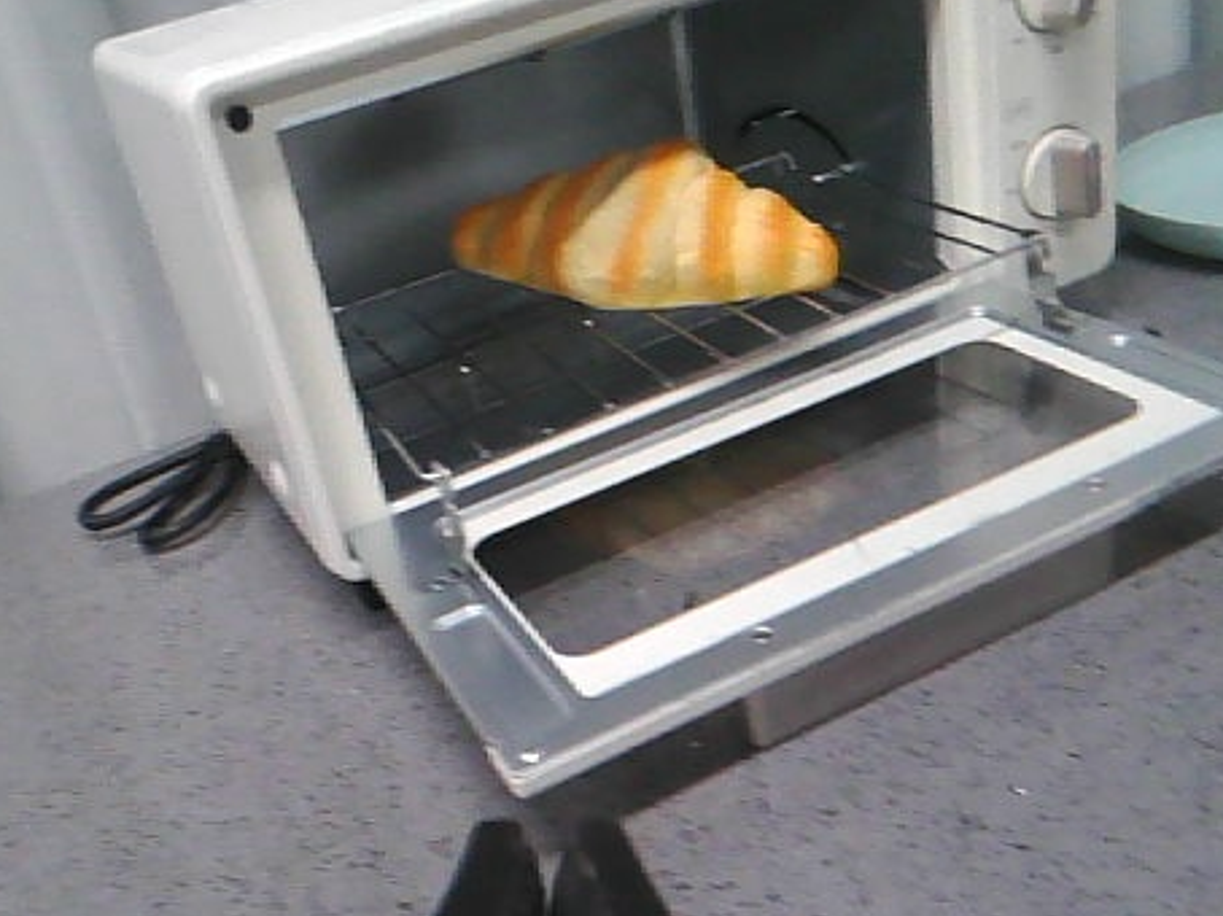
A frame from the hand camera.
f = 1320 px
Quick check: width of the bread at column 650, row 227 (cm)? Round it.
6
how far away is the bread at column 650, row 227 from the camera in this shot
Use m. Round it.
0.48
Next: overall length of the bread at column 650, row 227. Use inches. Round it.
6
